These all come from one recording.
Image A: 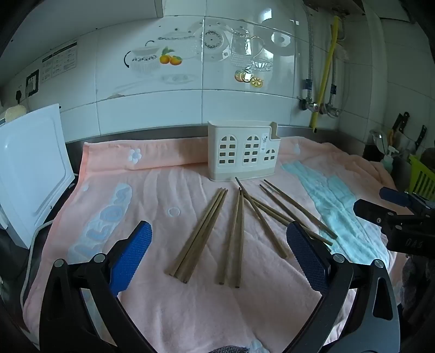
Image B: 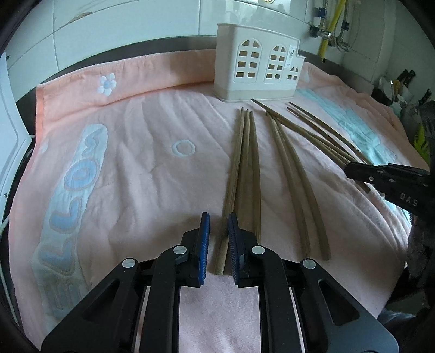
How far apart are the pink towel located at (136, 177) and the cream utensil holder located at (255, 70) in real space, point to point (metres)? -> 0.252 meters
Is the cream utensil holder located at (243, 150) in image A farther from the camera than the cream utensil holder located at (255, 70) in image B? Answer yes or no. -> yes
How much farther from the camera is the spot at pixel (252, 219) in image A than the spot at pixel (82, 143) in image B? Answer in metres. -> 0.117 meters
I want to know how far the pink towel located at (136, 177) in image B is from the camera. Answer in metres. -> 0.155 meters
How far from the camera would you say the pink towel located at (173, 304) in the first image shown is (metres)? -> 0.158 meters
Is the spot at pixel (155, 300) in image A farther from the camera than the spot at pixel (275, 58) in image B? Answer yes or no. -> no
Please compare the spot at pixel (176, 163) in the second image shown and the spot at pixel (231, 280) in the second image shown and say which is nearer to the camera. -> the spot at pixel (231, 280) in the second image shown
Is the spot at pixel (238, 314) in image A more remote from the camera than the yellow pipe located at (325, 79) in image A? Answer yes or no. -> no
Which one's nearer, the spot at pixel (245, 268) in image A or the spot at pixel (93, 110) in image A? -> the spot at pixel (245, 268) in image A
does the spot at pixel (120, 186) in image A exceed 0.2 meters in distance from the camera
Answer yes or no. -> yes
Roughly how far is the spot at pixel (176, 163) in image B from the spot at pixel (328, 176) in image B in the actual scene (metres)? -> 0.180 meters
